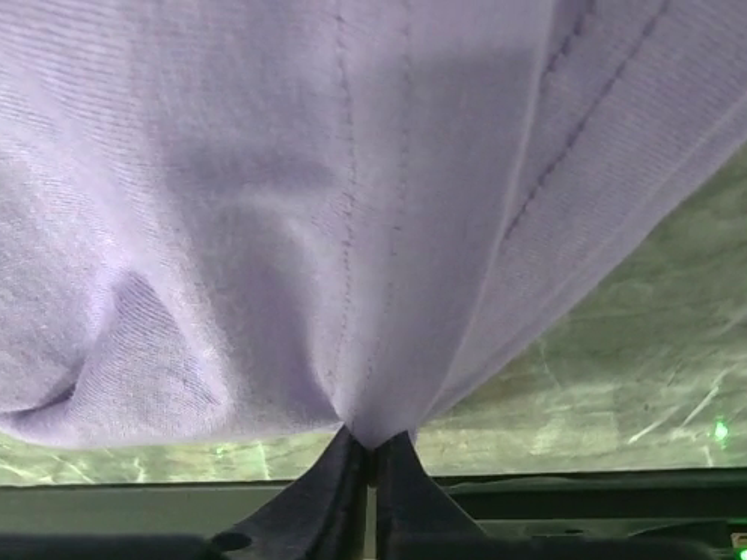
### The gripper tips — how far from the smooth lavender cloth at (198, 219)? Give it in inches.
Estimated at 3.1 inches.

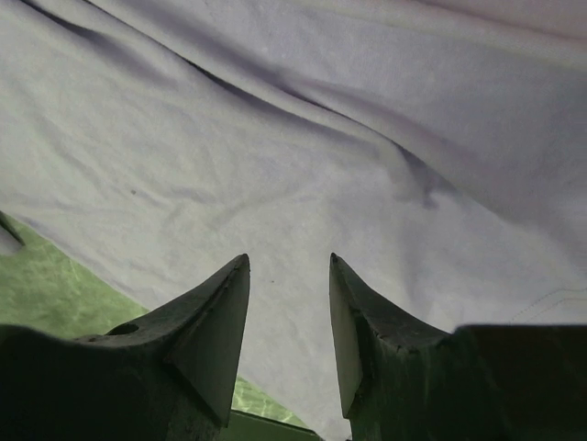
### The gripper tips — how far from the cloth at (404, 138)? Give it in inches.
Estimated at 3.2 inches.

